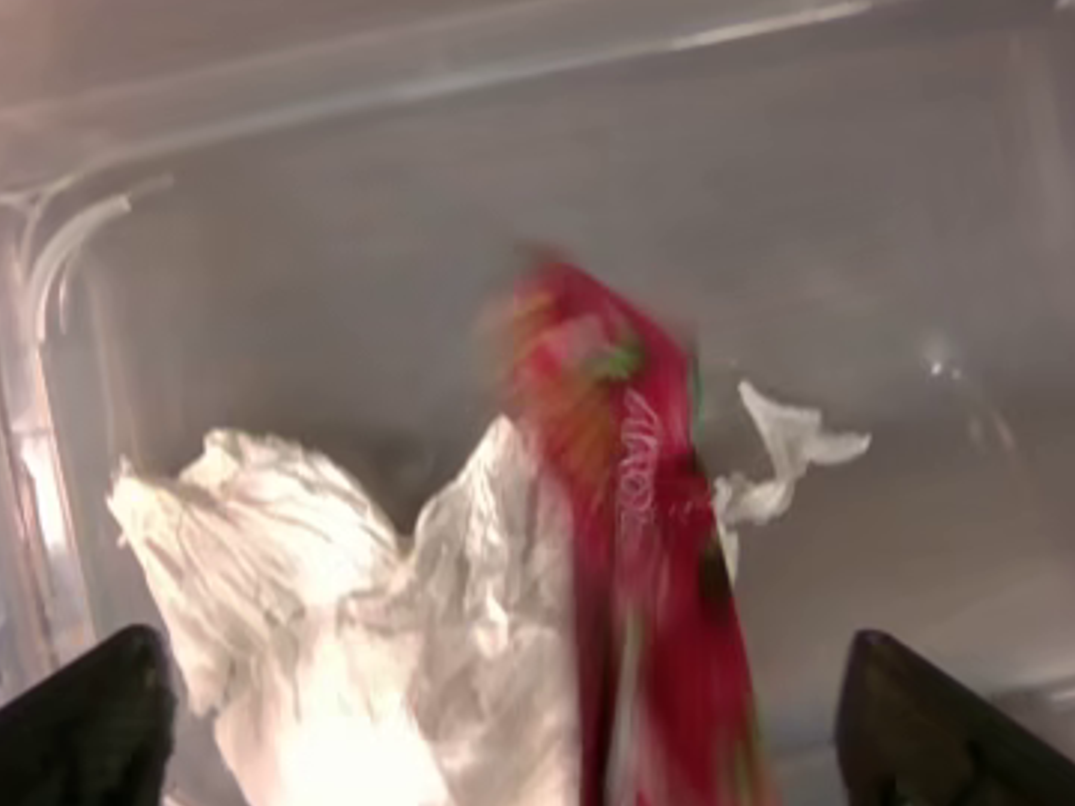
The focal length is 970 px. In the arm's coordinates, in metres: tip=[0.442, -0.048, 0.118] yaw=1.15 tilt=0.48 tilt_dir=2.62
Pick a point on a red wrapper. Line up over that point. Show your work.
Red wrapper: at (634, 535)
Going straight down, the gripper lands at: (479, 518)
Gap right in the picture ≈ 0.029 m
Gap up in the picture ≈ -0.001 m
Picture right, in the arm's axes = (cos(yaw), sin(yaw)) = (cos(1.15), sin(1.15)) = (0.408, 0.913)
Picture up, in the arm's axes = (-sin(yaw), cos(yaw)) = (-0.913, 0.408)
Move = gap right × picture right + gap up × picture up = 0.029 × (0.408, 0.913) + (-0.001) × (-0.913, 0.408) = (0.013, 0.026) m
New position = tip + move = (0.442, -0.048) + (0.013, 0.026) = (0.455, -0.022) m
Distance to move = √(0.013² + 0.026²) = 0.029 m
Lined up before the move (within 0.02 m)? 0.029 ≥ 0.02, so no
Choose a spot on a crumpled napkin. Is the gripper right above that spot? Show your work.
Crumpled napkin: at (321, 637)
Going straight down, the gripper lands at: (479, 518)
Gap right in the picture ≈ -0.031 m
Gap up in the picture ≈ -0.022 m
Picture right, in the arm's axes = (cos(yaw), sin(yaw)) = (cos(1.15), sin(1.15)) = (0.408, 0.913)
Picture up, in the arm's axes = (-sin(yaw), cos(yaw)) = (-0.913, 0.408)
Move = gap right × picture right + gap up × picture up = -0.031 × (0.408, 0.913) + (-0.022) × (-0.913, 0.408) = (0.007, -0.037) m
New position = tip + move = (0.442, -0.048) + (0.007, -0.037) = (0.449, -0.085) m
Distance to move = √(0.007² + (-0.037)²) = 0.038 m
Lined up (within 0.02 m)? 0.038 ≥ 0.02, so no
